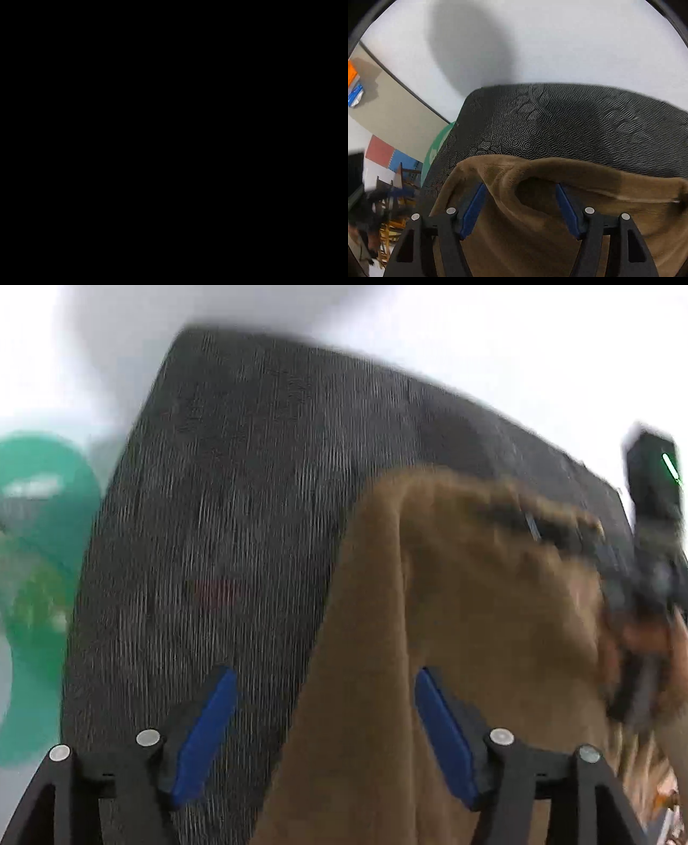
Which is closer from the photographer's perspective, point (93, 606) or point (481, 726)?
point (481, 726)

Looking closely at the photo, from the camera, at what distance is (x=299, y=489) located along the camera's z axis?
250mm

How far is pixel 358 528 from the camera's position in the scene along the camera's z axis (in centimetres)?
23.6

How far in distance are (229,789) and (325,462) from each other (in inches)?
10.02

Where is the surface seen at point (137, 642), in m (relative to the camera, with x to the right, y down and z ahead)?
(-0.131, 0.048, 0.177)

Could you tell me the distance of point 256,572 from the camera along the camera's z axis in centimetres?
21.7

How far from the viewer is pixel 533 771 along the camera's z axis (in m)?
0.061

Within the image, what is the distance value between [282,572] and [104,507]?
147 millimetres

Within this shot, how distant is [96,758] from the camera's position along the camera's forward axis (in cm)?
5.9

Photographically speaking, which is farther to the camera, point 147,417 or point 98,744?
point 147,417

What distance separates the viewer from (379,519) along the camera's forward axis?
0.237 meters

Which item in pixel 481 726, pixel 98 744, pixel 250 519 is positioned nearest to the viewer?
pixel 481 726

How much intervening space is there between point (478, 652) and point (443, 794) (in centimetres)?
11.3

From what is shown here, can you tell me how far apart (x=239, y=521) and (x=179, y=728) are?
171 mm

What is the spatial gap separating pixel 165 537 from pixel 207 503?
4.0 cm

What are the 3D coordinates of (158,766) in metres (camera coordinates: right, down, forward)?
(-0.046, 0.050, 0.062)

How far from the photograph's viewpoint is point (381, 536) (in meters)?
0.228

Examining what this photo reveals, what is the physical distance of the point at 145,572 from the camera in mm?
193

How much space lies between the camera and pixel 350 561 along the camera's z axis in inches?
8.68

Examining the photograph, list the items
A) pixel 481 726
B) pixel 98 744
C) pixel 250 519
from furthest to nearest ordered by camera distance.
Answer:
pixel 250 519 → pixel 98 744 → pixel 481 726

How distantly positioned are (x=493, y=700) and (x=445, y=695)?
0.164 m

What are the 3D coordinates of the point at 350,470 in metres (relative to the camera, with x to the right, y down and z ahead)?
(0.006, -0.080, 0.272)
